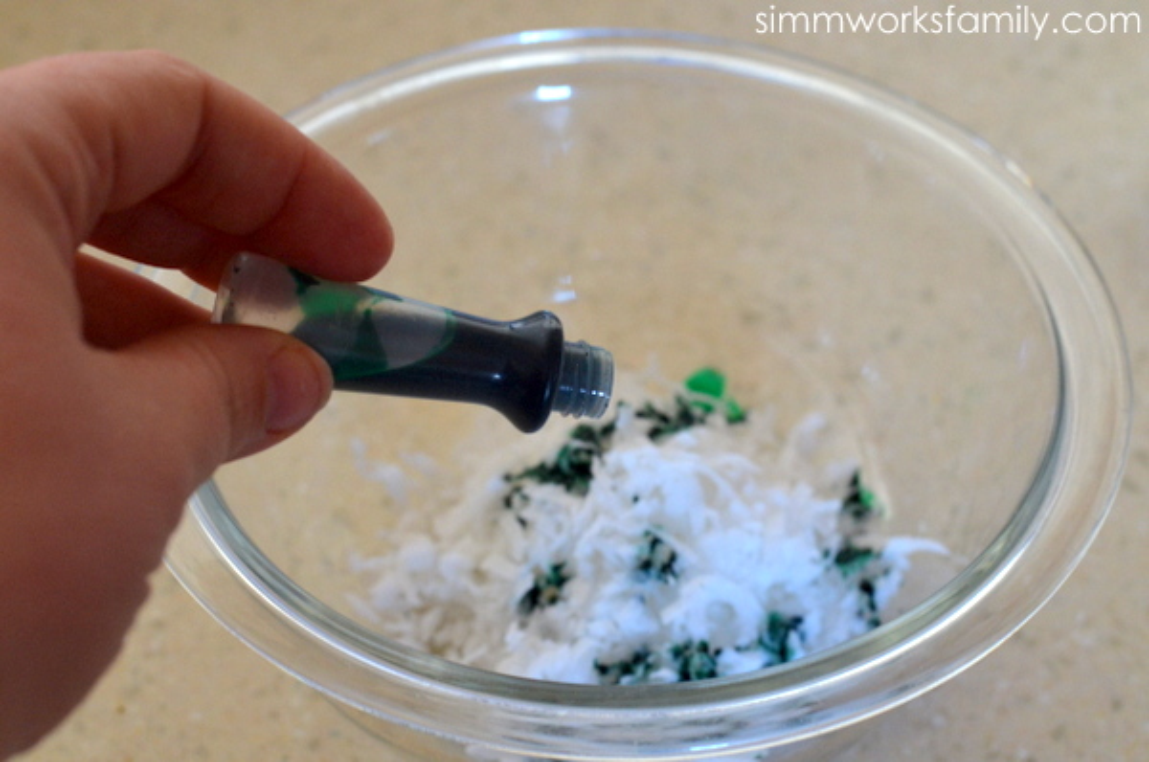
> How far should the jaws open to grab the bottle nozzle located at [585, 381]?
13 millimetres.
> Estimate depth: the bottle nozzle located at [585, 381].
266 millimetres.
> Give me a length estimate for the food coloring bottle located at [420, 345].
66 millimetres.
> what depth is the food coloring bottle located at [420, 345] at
249 millimetres.
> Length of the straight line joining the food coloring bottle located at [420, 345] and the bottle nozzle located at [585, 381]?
33 millimetres.
